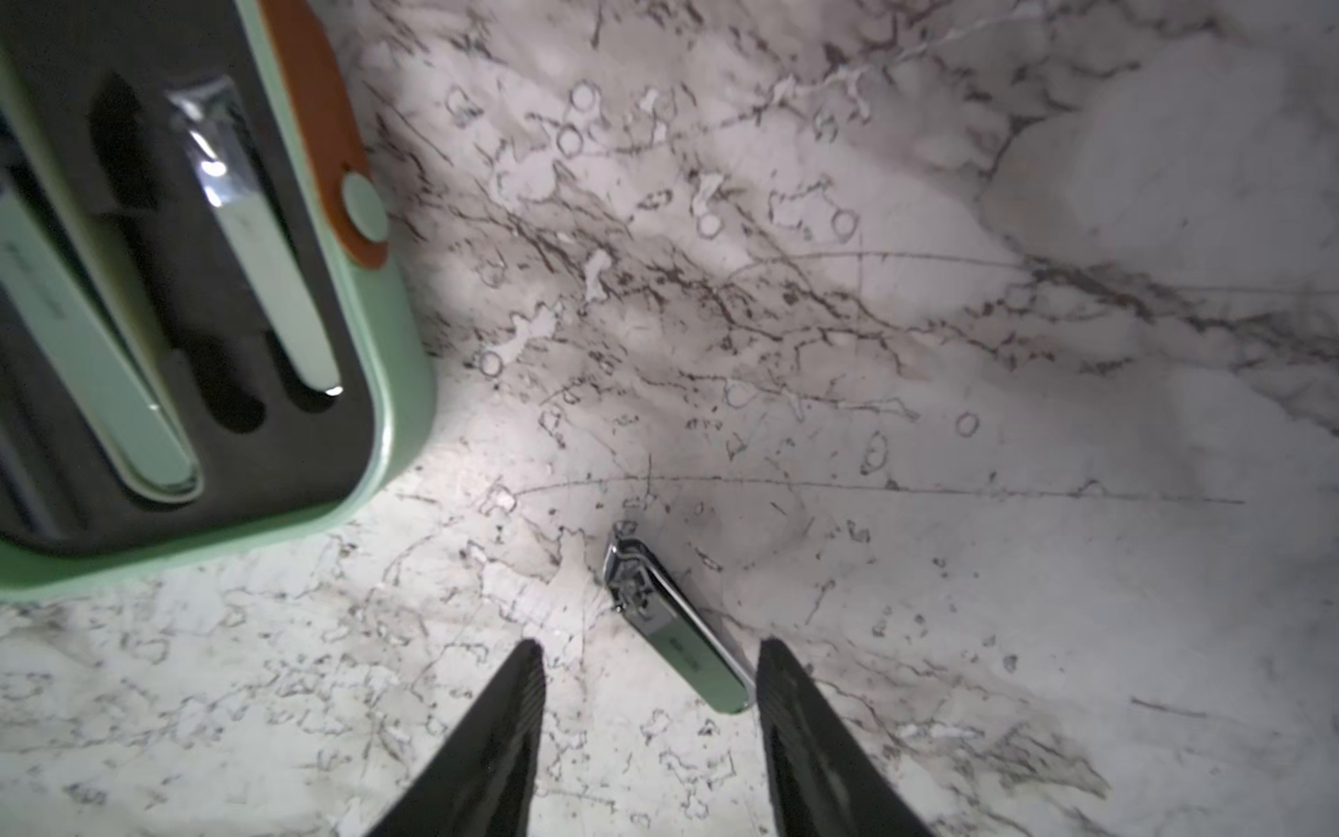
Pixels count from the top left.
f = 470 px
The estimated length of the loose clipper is 0.056 m.
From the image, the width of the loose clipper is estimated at 0.013 m.
